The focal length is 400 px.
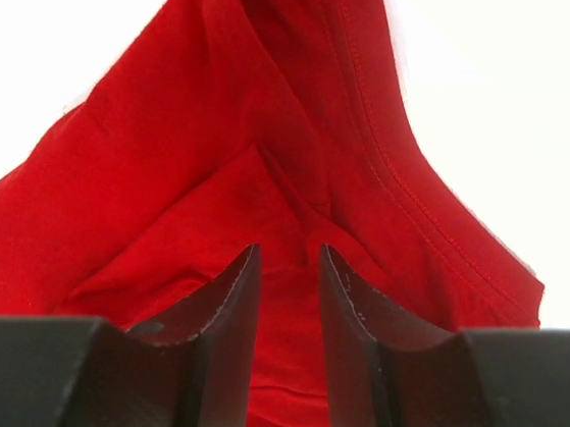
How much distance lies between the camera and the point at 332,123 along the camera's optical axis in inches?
6.14

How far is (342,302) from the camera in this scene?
0.295ft

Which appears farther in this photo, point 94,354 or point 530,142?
point 530,142

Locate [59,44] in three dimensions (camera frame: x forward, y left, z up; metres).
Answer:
(0.178, 0.101, 0.076)

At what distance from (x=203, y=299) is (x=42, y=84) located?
0.514 feet

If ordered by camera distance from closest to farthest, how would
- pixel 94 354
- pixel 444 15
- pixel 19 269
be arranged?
pixel 94 354 → pixel 444 15 → pixel 19 269

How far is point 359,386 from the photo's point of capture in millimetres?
61

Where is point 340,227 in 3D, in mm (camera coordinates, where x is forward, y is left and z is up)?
(167, -23, -6)

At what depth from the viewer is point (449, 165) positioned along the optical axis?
15.7 cm

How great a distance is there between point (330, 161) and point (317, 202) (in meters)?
0.02

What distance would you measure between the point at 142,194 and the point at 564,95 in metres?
0.17

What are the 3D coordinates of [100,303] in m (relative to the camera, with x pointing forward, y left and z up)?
(0.200, 0.093, -0.045)

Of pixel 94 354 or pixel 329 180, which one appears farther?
pixel 329 180

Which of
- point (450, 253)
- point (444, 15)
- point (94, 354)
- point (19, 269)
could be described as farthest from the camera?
point (19, 269)

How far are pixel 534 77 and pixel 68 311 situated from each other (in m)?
0.23

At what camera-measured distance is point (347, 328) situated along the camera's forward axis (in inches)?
3.01

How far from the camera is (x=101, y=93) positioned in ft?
0.53

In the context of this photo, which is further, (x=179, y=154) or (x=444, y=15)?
(x=179, y=154)

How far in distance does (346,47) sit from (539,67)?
0.229ft

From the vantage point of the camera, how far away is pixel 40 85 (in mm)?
187

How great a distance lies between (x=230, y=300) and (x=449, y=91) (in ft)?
0.38

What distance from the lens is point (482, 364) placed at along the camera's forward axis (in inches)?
1.20

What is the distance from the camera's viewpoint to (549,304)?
0.559ft
